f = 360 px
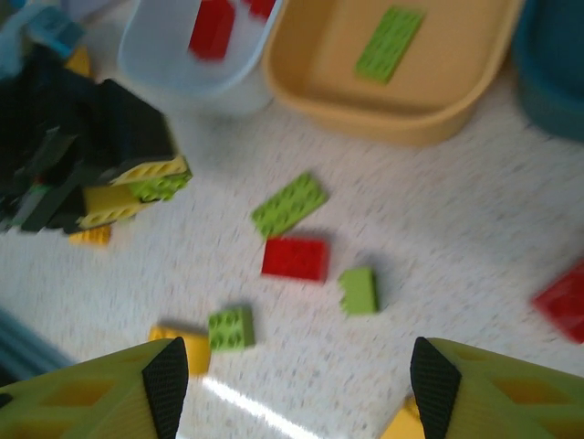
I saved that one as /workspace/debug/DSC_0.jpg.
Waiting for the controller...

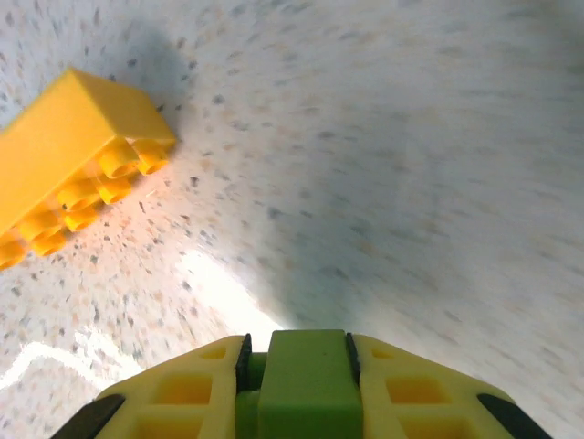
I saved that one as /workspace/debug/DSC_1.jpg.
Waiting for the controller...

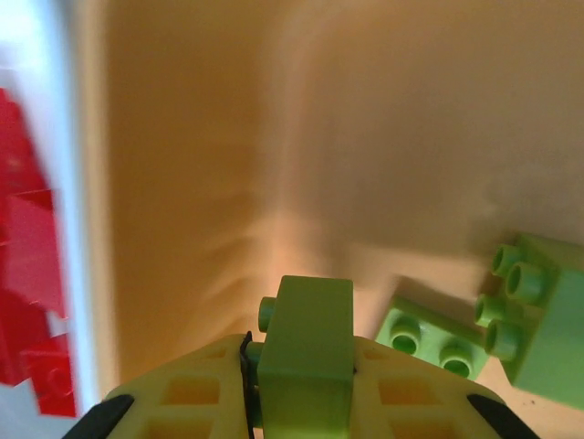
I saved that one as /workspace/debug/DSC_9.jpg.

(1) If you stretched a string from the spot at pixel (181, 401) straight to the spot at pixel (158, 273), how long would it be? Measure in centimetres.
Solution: 3.2 cm
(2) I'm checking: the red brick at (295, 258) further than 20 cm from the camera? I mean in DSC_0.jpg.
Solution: yes
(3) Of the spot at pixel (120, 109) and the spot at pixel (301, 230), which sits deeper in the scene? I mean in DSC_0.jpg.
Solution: the spot at pixel (301, 230)
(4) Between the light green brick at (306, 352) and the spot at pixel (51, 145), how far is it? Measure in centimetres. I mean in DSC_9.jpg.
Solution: 14.6 cm
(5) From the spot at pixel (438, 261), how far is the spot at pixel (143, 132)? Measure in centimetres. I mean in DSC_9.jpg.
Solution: 9.3 cm
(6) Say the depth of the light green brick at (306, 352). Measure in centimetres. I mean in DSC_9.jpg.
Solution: 7.5 cm
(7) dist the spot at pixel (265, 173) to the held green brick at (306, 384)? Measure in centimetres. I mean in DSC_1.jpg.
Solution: 6.3 cm
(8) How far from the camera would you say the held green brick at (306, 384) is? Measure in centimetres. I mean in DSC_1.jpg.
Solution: 7.0 cm
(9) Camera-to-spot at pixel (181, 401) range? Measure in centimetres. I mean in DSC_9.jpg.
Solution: 7.0 cm
